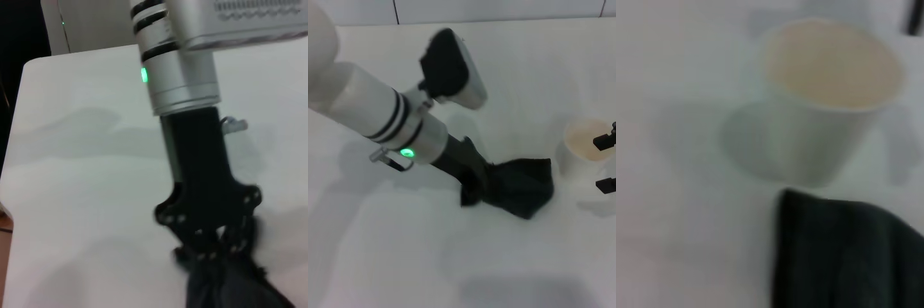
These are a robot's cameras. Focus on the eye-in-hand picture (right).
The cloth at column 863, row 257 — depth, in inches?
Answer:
8.4
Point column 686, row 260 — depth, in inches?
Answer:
8.3
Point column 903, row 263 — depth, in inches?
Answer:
8.5
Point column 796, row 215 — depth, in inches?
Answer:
9.1
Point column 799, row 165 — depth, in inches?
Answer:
9.3
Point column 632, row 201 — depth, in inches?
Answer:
9.0
